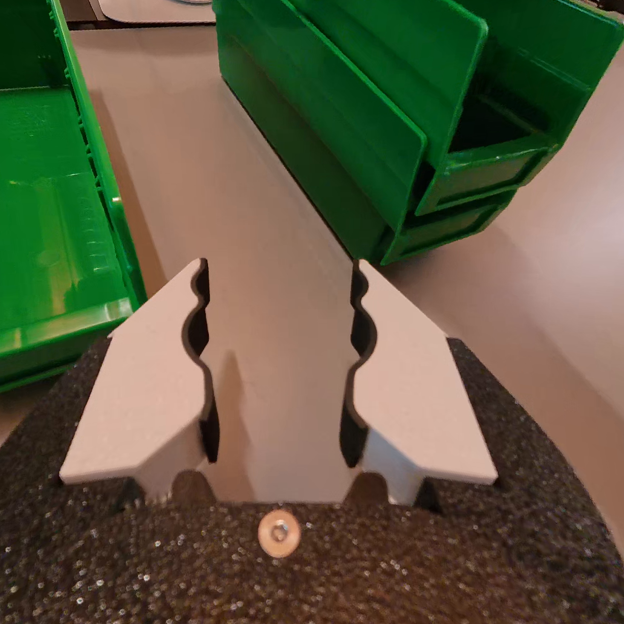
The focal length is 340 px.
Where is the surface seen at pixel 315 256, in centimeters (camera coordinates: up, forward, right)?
(4.0, 24.6, 0.1)

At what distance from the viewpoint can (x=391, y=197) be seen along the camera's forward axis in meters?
0.188

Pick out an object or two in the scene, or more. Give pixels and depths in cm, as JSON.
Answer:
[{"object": "pale table", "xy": [183, 154], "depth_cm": 26.9}, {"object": "inner bin", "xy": [406, 30], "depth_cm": 14.8}, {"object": "outer bin", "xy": [449, 234], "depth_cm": 22.7}]

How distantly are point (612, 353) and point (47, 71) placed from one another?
0.487m

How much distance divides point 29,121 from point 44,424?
30.6 centimetres

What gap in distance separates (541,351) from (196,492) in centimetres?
25.5

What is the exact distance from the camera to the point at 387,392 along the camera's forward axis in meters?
0.080

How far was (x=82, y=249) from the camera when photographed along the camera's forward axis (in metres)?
0.206

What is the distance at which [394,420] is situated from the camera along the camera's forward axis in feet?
0.242

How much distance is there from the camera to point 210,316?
20.5cm

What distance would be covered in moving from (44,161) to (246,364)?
0.218 meters

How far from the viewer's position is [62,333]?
13.1cm

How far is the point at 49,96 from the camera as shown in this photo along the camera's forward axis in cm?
26.7

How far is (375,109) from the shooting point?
17.4cm

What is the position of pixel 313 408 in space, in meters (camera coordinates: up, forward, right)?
(-0.053, 0.193, 0.000)
